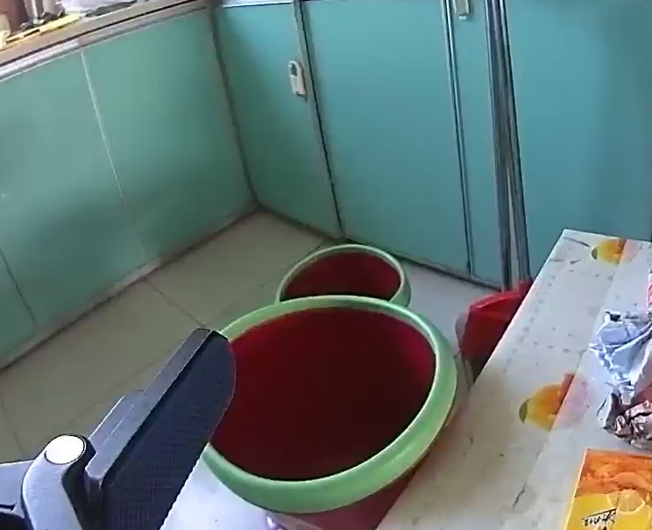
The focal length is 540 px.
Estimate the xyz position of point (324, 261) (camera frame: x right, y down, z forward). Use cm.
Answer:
(-0.3, -0.8, 109.2)

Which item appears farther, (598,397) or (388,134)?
(388,134)

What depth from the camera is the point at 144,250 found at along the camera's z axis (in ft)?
5.301

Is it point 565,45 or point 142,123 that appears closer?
point 565,45

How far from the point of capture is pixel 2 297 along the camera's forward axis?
1312 millimetres

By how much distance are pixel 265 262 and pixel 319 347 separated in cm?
101.0

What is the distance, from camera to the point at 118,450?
8.6 centimetres

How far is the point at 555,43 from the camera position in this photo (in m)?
0.803

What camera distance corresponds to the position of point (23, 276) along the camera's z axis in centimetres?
134.4

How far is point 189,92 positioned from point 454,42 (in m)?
0.894

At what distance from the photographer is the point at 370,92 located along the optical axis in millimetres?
1187

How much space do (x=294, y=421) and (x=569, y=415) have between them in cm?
32.6

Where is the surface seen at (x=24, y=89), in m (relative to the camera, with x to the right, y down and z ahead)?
(-0.811, -0.396, 1.194)

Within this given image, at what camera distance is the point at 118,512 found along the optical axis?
82 millimetres

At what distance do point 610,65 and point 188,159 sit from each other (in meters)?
1.252

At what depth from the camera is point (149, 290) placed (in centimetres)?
158.0

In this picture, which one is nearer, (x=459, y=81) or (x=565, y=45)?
(x=565, y=45)

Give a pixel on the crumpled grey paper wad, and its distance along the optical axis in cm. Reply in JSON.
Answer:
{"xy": [629, 342], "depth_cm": 40.1}
